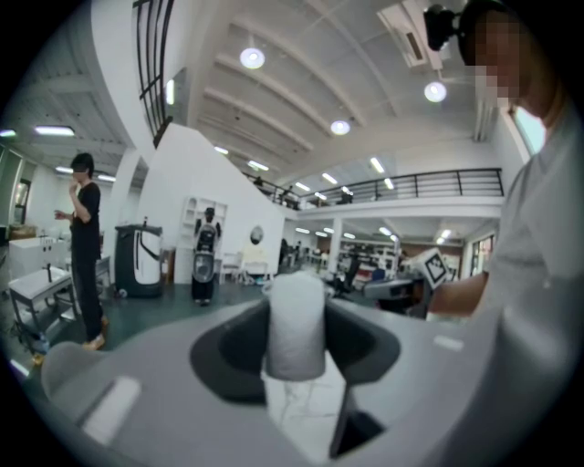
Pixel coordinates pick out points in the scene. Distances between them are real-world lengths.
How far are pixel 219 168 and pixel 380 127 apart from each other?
5.428 m

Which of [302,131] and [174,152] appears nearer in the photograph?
[174,152]

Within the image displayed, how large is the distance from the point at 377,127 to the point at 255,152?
6003mm

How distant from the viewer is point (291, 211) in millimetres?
6218

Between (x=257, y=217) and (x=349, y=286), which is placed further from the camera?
(x=257, y=217)

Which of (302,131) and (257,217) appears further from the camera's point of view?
(302,131)

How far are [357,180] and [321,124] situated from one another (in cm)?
392.0

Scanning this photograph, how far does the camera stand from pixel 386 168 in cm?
563.0

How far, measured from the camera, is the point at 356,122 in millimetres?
4215

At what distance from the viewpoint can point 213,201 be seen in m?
2.899

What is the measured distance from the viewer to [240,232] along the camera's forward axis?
11.214ft

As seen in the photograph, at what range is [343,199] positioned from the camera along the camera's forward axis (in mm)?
4935

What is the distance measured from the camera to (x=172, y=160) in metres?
2.285

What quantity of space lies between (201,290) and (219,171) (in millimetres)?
2725

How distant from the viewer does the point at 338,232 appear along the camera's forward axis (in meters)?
4.612

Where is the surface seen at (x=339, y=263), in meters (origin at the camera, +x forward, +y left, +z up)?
(4.527, -1.634, -0.977)

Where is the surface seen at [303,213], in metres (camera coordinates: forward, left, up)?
(6.083, -0.499, 0.935)

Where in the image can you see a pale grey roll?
(295, 333)
